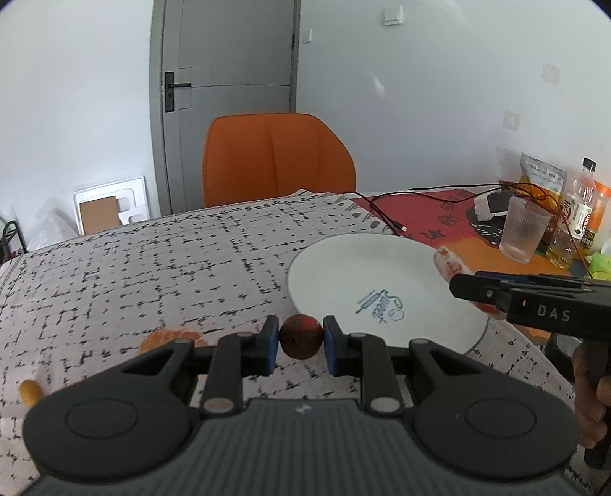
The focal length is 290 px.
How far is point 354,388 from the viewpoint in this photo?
207mm

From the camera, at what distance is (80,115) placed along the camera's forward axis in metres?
1.052

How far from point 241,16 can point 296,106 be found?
69.9 cm

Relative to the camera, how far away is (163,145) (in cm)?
139.0

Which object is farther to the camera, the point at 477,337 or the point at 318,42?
the point at 318,42

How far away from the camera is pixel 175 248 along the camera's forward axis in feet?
1.216

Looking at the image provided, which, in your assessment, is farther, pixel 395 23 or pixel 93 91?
pixel 93 91

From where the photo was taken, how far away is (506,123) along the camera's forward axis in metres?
0.593

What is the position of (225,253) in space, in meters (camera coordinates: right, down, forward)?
(-0.102, -0.002, 0.367)

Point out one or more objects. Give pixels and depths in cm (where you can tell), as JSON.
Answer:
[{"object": "bench", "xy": [152, 267], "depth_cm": 32.8}, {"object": "small round dark red fruit", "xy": [300, 336], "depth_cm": 13.3}, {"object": "ribbed clear glass", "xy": [523, 228]}, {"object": "plastic bottle", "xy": [578, 206]}, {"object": "peeled mandarin", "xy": [170, 336]}, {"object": "small yellow-orange fruit", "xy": [29, 391]}]

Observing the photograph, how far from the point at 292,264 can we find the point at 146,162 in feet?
4.987

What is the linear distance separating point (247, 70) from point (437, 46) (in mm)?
1122

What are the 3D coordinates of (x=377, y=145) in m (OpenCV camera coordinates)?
(0.317, -0.466, 1.115)

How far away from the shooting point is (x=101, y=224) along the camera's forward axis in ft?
4.404

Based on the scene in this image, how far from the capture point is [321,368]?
0.224 meters

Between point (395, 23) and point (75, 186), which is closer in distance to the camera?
point (395, 23)

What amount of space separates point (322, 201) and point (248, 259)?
0.238 m

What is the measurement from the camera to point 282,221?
449 mm
